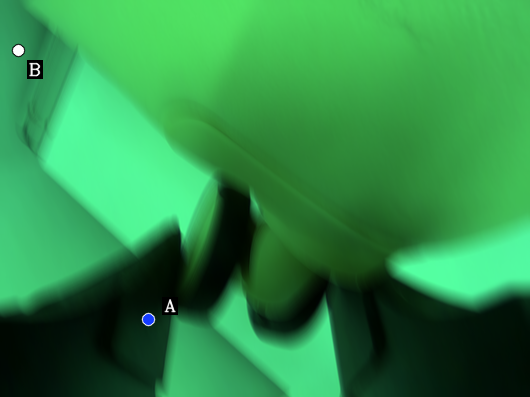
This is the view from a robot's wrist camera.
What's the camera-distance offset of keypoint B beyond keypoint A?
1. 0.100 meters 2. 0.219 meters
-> 2
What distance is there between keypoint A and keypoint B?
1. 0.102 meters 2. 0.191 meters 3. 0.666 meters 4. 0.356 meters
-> 4
